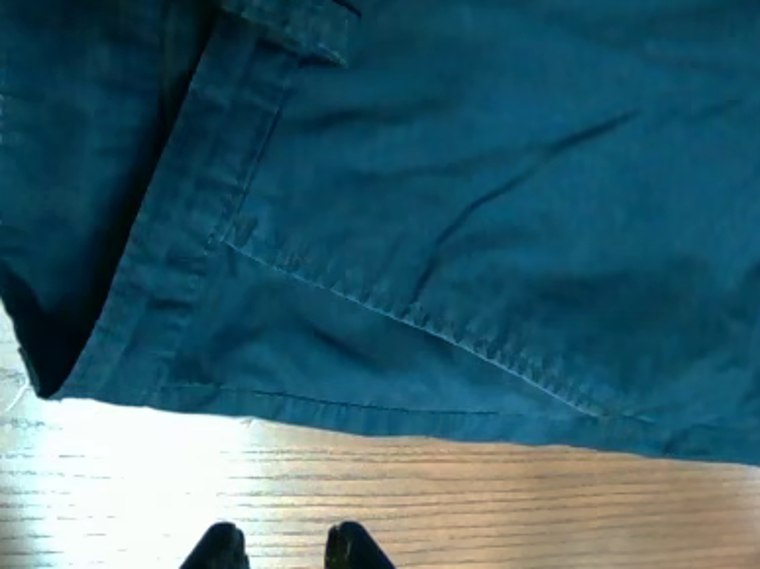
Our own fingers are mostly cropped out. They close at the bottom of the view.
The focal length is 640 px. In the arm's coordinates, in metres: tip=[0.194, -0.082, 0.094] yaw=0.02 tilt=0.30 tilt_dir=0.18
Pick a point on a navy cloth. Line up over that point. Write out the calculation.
Navy cloth: at (450, 206)
Spot straight below the gripper: (190, 331)
Gap right in the picture ≈ 0.079 m
Gap up in the picture ≈ 0.028 m
Picture right, in the arm's axes = (cos(yaw), sin(yaw)) = (cos(0.02), sin(0.02)) = (1.000, 0.020)
Picture up, in the arm's axes = (-sin(yaw), cos(yaw)) = (-0.020, 1.000)
Move = gap right * picture right + gap up * picture up = 0.079 * (1.000, 0.020) + 0.028 * (-0.020, 1.000) = (0.078, 0.030) m
New position = tip + move = (0.194, -0.082) + (0.078, 0.030) = (0.272, -0.052) m
Distance to move = sqrt(0.078^2 + 0.030^2) = 0.084 m
Lined up already (within 0.02 m)? 0.084 >= 0.02, so no
